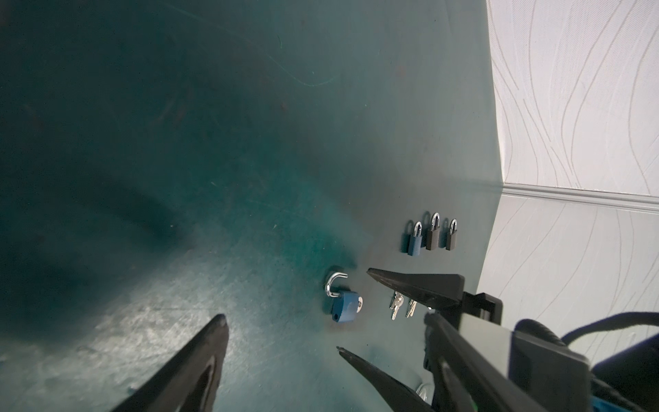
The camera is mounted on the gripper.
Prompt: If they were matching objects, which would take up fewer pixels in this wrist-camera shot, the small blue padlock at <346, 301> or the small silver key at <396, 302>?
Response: The small silver key.

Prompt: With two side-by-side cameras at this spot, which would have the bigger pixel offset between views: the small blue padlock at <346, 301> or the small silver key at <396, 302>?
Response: The small blue padlock.

